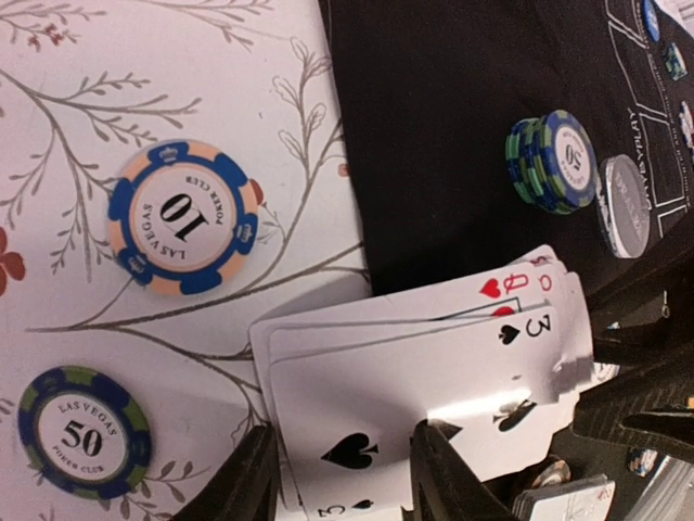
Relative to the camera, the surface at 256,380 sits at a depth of 0.09 m.
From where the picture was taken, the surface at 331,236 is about 0.11 m away.
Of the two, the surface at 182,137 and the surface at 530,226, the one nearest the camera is the surface at 182,137.
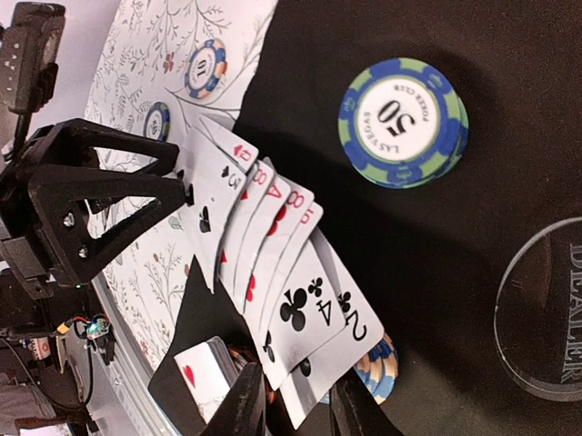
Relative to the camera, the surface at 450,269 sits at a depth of 0.09 m.
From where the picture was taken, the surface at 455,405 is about 0.09 m away.
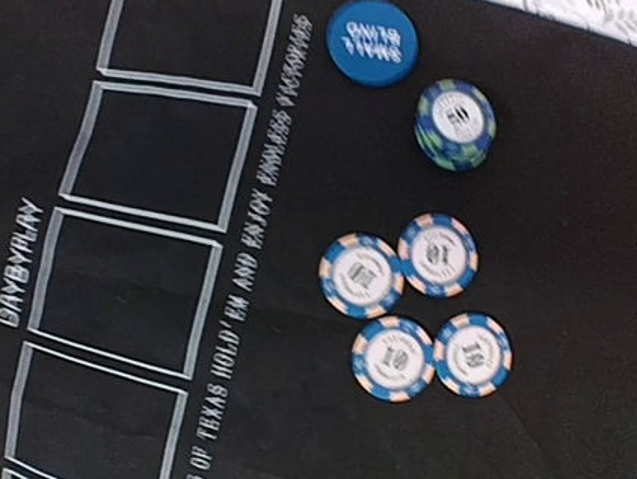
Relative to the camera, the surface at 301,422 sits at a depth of 0.24 m.
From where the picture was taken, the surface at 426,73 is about 0.27 m away.
